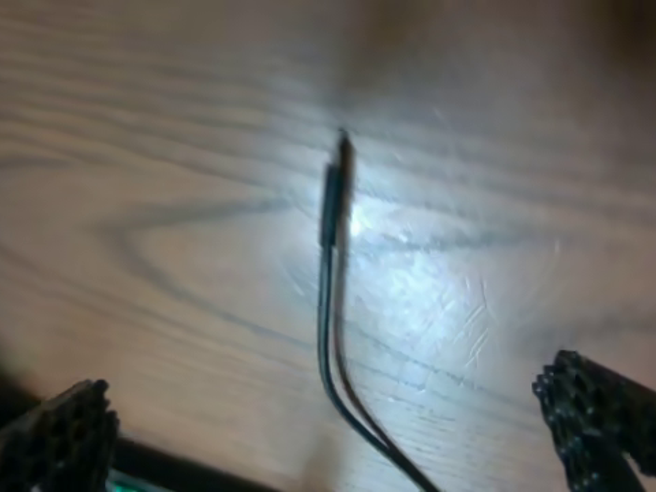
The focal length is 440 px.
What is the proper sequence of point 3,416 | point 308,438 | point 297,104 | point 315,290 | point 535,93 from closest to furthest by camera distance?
point 535,93 < point 297,104 < point 315,290 < point 308,438 < point 3,416

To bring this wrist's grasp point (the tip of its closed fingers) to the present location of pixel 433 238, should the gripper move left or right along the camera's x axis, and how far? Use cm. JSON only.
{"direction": "right", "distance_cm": 4.2}

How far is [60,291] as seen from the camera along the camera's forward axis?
0.237 metres

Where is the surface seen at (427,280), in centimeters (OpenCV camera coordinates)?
(3.8, 1.3, 17.1)

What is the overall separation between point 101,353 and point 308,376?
12.9cm

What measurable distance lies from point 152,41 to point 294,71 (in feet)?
0.179

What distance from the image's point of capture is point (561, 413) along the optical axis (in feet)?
0.276

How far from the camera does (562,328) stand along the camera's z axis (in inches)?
6.50

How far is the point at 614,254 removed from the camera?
0.148 m

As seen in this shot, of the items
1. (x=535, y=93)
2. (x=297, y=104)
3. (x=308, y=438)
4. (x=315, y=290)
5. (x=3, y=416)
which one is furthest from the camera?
(x=3, y=416)

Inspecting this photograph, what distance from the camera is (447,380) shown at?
0.629ft

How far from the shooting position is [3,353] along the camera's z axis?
28.5 centimetres

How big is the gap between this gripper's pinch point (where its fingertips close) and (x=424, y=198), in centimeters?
8.8

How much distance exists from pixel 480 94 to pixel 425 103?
1.6 centimetres

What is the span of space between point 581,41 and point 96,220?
0.660 ft

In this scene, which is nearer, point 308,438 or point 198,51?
point 198,51

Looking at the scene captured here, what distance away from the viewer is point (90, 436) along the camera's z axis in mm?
88

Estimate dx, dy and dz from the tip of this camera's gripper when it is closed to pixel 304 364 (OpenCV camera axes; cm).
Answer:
(-0.7, 2.2, 11.6)

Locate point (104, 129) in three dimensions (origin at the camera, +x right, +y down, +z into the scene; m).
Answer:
(-0.093, -0.048, 0.179)

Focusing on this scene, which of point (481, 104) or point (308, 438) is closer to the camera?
point (481, 104)

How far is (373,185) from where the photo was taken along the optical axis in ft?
0.521

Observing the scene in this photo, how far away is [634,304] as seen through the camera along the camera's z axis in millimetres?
154

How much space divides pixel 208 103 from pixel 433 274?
0.345 feet

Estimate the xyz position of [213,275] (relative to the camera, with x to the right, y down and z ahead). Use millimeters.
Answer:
(-52, 13, 200)

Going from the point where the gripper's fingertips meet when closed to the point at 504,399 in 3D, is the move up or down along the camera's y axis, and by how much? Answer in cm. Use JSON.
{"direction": "down", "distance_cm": 3.0}

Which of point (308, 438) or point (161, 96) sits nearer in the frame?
point (161, 96)

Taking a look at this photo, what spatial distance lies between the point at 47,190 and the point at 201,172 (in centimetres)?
8.8
